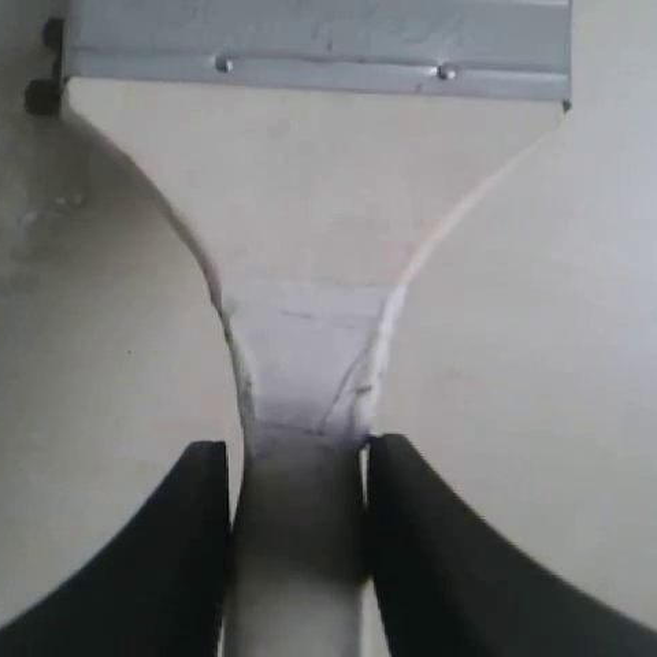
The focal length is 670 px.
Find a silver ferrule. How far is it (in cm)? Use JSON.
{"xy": [316, 48], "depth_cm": 10.7}
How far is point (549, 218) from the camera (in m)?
0.17
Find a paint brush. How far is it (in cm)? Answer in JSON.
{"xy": [310, 232], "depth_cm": 10.8}
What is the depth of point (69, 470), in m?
0.18
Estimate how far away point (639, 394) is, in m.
0.19
